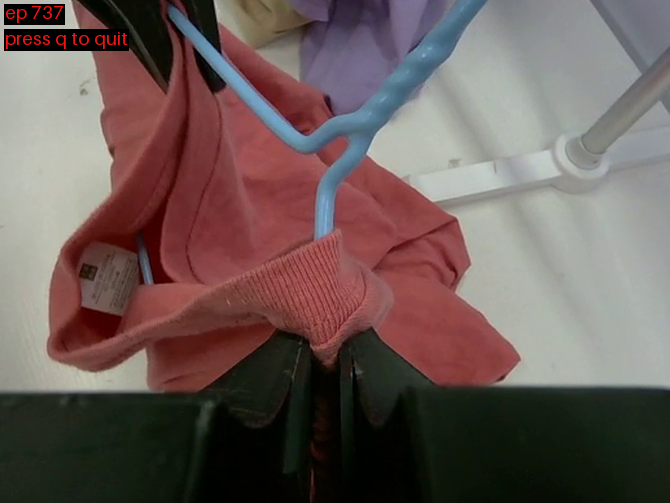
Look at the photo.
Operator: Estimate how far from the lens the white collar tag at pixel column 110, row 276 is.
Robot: 0.186 metres
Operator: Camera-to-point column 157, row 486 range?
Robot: 0.035 metres
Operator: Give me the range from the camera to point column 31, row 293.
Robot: 0.405 metres
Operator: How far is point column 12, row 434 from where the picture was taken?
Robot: 0.033 metres
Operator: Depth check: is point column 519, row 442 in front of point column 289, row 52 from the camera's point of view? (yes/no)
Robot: Yes
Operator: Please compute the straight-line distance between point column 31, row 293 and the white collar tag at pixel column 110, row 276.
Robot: 0.273 metres
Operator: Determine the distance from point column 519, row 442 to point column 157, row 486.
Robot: 0.024 metres
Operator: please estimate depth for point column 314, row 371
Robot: 0.107 metres
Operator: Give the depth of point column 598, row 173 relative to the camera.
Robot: 0.480 metres
